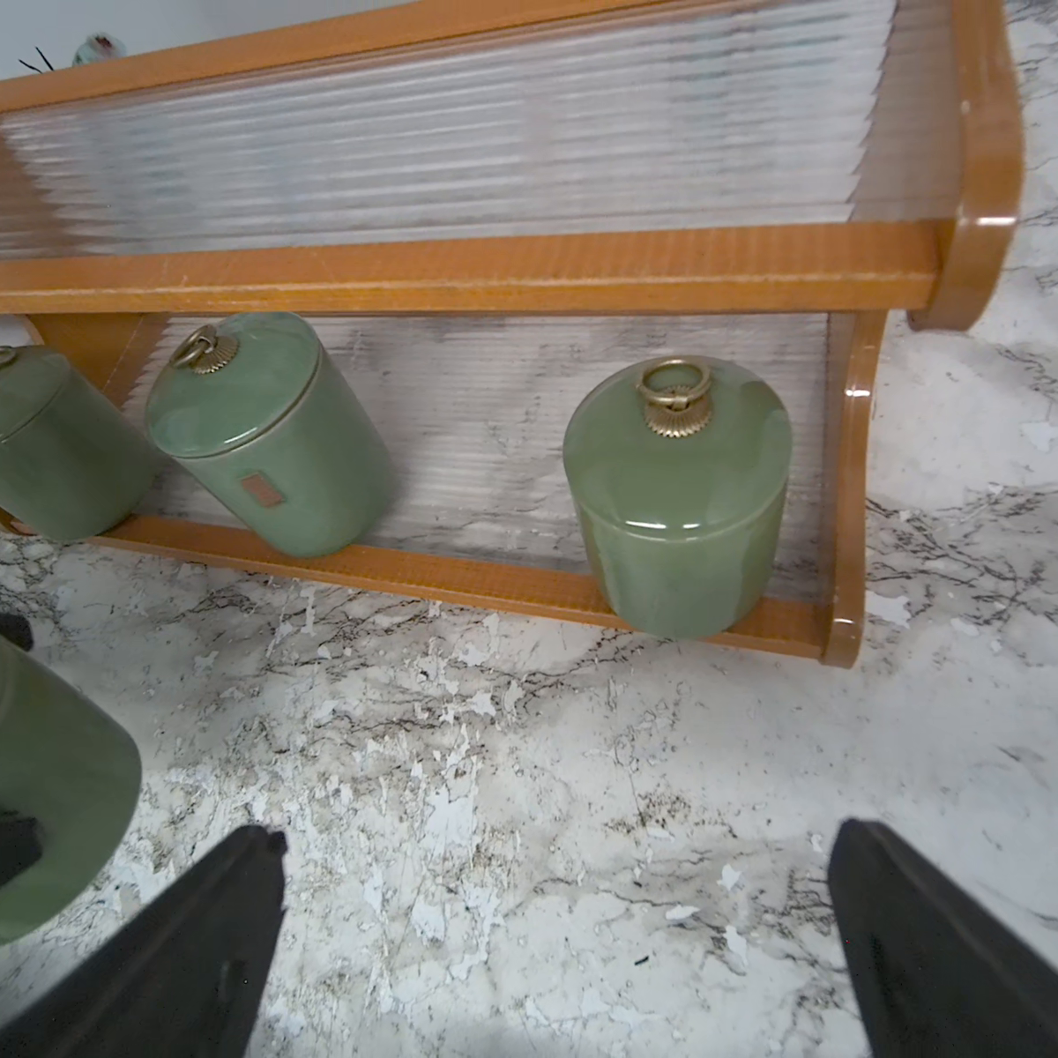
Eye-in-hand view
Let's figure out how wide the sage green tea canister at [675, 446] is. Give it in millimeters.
around 66 mm
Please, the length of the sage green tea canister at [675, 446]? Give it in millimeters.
around 97 mm
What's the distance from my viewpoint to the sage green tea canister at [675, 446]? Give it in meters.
around 0.187 m
